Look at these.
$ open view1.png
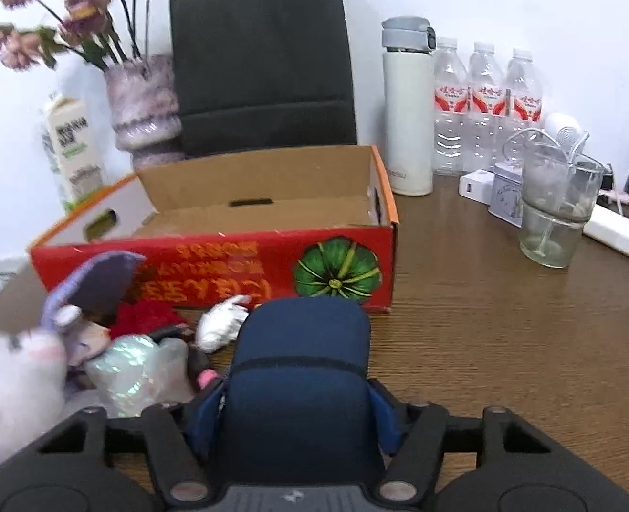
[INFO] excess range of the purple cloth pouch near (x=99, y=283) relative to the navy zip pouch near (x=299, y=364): 10.0 cm
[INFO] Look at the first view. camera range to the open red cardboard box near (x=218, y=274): 24.4 cm
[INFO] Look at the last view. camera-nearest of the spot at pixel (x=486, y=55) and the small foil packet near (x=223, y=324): The small foil packet near (x=223, y=324)
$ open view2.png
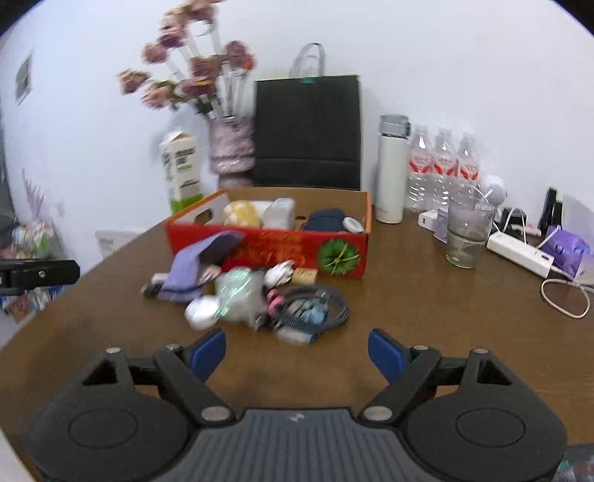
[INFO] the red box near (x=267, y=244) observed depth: 38.9 cm
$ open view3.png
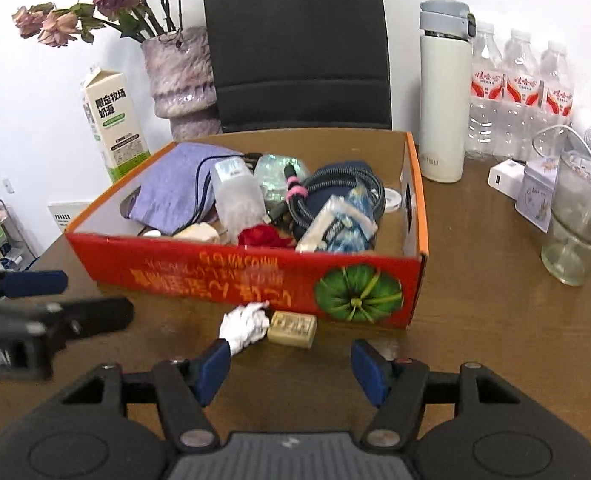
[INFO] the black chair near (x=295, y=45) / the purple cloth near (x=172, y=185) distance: 24.3 cm
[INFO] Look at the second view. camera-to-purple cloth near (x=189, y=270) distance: 33.1 cm
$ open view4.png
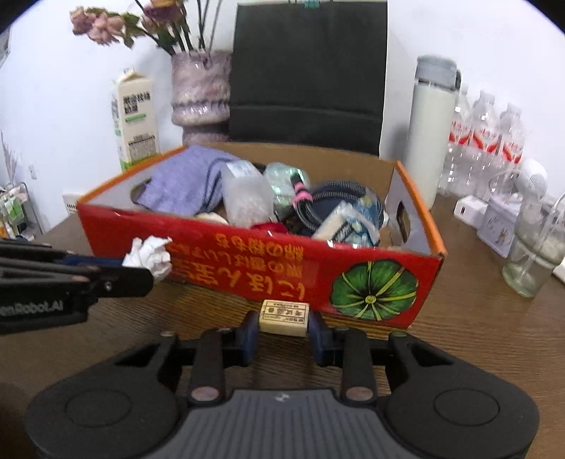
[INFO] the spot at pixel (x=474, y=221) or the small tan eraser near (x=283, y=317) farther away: The spot at pixel (x=474, y=221)
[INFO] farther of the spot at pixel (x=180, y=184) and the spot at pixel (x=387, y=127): The spot at pixel (x=387, y=127)
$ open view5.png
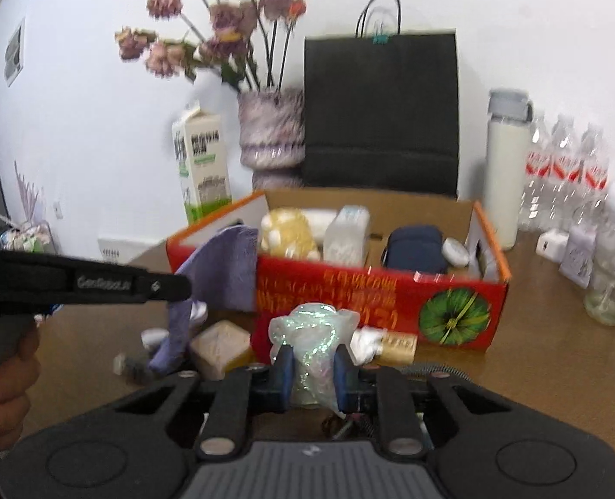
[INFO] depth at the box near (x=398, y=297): 24.0 cm
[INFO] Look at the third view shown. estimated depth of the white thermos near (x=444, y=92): 31.0 cm
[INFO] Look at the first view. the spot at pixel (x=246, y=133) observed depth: 48.1 cm
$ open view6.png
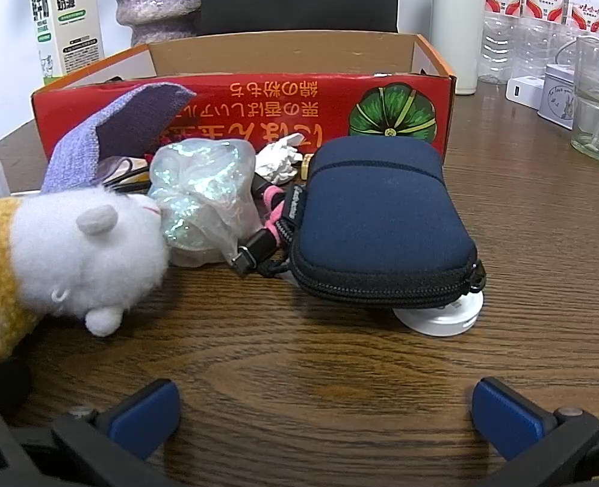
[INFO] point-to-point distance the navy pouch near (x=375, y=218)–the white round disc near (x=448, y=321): 5.2 cm
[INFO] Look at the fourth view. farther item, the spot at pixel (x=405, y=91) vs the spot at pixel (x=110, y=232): The spot at pixel (x=405, y=91)
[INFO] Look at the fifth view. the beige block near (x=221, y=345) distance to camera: 22.1 cm
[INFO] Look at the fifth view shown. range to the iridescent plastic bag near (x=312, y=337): 13.5 cm
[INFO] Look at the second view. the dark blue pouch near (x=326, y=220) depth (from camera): 49.2 cm
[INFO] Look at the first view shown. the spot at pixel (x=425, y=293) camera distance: 27.3 cm
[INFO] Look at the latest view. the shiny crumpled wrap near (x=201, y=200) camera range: 19.4 cm
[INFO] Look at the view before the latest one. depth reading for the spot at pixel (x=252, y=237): 25.6 cm
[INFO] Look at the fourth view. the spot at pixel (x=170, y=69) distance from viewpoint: 47.6 cm
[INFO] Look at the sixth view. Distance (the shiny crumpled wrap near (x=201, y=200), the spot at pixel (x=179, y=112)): 13.8 cm
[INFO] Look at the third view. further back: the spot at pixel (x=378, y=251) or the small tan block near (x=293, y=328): The spot at pixel (x=378, y=251)
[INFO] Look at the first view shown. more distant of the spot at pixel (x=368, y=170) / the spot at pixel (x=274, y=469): The spot at pixel (x=368, y=170)
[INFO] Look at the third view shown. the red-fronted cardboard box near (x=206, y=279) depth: 23.0 cm
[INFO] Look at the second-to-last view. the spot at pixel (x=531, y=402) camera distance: 17.7 cm
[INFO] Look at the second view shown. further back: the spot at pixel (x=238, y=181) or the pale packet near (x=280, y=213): The spot at pixel (x=238, y=181)
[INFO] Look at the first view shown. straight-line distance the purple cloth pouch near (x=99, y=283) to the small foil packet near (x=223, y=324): 9.2 cm
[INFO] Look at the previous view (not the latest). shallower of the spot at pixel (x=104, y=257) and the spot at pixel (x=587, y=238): The spot at pixel (x=587, y=238)
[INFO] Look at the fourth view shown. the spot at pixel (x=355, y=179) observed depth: 34.4 cm
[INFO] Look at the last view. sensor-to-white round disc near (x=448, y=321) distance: 17.4 cm
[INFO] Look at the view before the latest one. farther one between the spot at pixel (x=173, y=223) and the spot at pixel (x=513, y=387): The spot at pixel (x=173, y=223)
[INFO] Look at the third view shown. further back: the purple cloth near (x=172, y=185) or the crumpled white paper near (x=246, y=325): The purple cloth
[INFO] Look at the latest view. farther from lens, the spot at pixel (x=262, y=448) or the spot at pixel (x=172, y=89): The spot at pixel (x=172, y=89)
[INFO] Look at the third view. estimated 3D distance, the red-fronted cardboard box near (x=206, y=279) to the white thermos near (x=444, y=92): 32.4 cm
